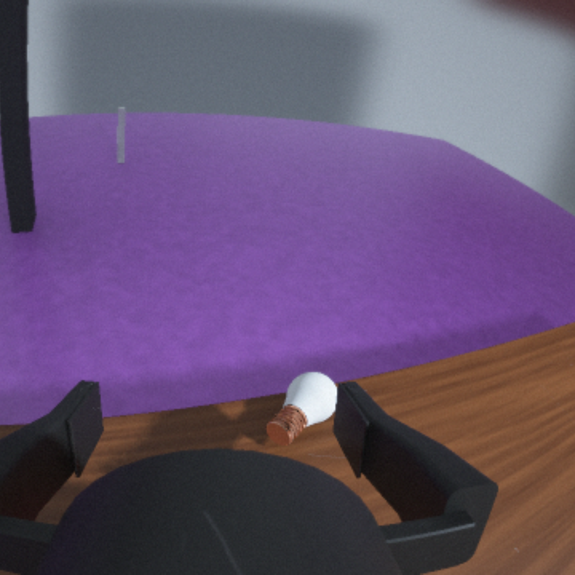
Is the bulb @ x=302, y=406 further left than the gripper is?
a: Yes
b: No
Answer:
b
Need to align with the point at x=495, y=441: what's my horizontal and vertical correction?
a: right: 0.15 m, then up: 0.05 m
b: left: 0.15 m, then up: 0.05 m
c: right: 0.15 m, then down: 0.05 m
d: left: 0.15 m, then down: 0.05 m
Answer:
c
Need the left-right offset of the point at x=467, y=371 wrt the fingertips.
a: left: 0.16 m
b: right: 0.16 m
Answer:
b
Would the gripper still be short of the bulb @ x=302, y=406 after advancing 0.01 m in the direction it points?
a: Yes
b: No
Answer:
a
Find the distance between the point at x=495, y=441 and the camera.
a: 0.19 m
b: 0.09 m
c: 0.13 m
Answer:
a
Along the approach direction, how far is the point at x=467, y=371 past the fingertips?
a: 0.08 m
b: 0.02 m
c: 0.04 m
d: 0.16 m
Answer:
a
